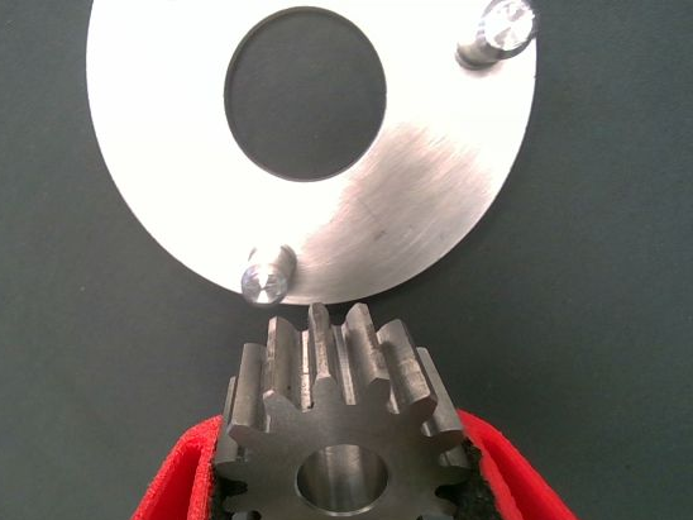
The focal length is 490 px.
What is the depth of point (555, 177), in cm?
15.7
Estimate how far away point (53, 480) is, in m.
0.220
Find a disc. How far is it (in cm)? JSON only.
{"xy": [368, 227], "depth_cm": 16.0}
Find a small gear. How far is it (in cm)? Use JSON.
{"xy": [343, 435], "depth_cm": 7.4}
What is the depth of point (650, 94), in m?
0.146
